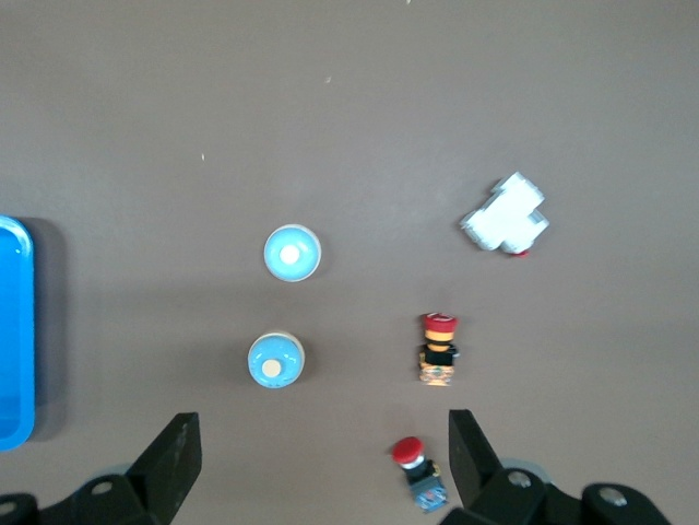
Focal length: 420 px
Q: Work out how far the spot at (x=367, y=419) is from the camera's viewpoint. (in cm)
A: 50.3 centimeters
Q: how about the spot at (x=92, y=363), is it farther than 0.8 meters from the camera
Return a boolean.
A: False
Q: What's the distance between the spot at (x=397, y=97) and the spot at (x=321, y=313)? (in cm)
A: 26.1 centimeters
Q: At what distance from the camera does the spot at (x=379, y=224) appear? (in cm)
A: 48.8 centimeters
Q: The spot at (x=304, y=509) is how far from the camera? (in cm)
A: 51.0 centimeters
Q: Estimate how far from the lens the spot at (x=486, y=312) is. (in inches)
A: 19.5 inches
